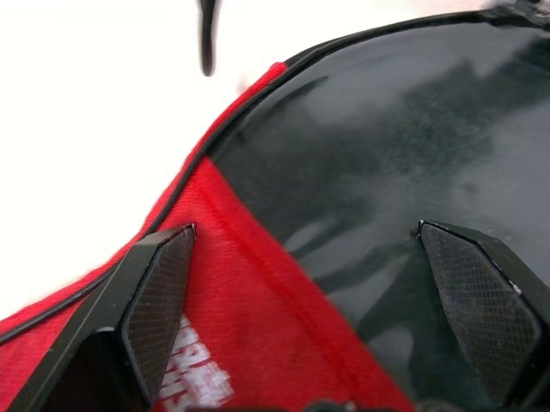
Query: Is the point at x=137, y=384 in front of the point at x=149, y=230, as seen from the camera?
Result: yes
Query: Is the distance from the camera to the point at x=460, y=60 smaller than the distance from the camera to the point at x=235, y=202?
Result: no
Query: Distance between the point at x=460, y=60 and the point at x=414, y=179 please
In m, please. Leave out the unit.
Result: 0.06
Query: Now determine: the point at x=209, y=153 or the point at x=529, y=281, which is farther from the camera?
Result: point at x=209, y=153
Query: I'd like the distance from the camera to the point at x=414, y=179. In m, please. Leave out the unit.
Result: 0.11
